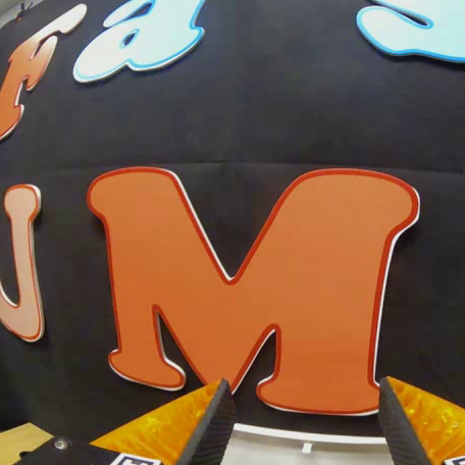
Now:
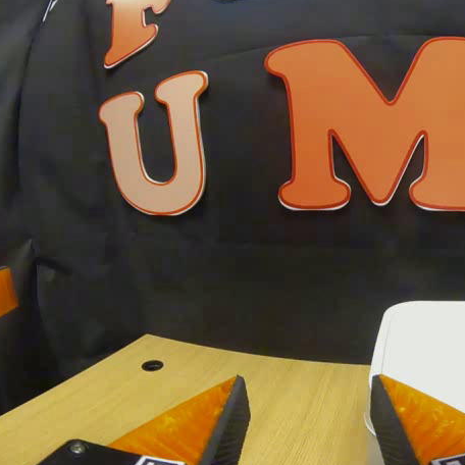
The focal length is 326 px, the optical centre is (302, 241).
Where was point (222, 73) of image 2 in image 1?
[58, 194]
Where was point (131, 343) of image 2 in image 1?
[13, 429]
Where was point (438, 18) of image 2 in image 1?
[332, 129]
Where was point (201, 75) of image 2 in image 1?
[34, 194]
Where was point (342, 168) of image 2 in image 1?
[171, 352]
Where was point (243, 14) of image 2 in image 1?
[92, 108]
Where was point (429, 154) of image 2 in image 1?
[283, 353]
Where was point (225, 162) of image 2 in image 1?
[65, 304]
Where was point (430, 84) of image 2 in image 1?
[292, 256]
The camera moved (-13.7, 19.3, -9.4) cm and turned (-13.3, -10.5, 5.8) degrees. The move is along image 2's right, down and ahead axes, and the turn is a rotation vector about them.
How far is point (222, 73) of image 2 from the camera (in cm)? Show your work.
Match in image 1: (58, 194)
Lens distortion: too large to triangulate
Depth by eye ≈ 46.2 cm
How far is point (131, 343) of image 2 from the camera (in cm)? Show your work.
Match in image 1: (13, 429)
Lens distortion: too large to triangulate
Depth by eye ≈ 82.3 cm
